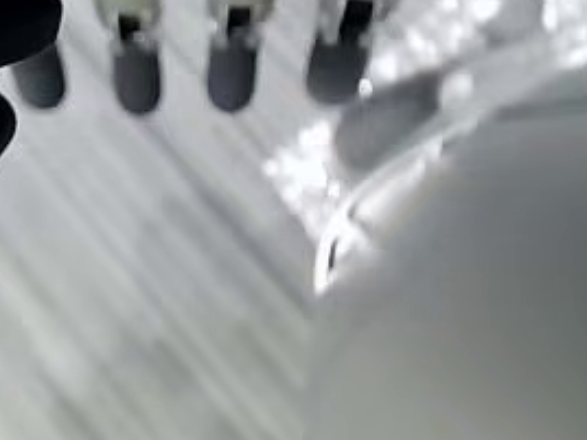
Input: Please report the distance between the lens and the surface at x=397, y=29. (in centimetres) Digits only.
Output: 58.7
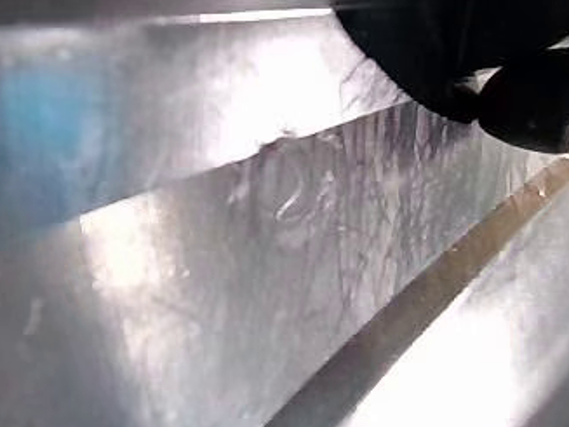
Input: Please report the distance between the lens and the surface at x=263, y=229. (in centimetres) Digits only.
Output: 7.3
